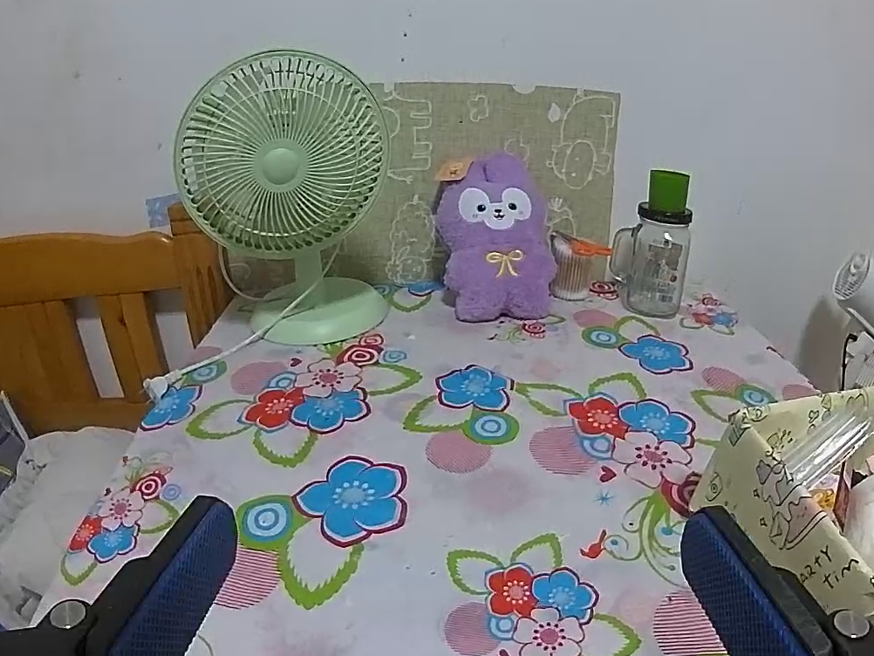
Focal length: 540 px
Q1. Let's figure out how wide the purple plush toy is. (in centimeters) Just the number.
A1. 12.4

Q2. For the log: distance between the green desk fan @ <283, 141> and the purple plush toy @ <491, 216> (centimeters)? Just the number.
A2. 27.6

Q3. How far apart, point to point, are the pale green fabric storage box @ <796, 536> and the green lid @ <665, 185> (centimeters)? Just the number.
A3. 48.4

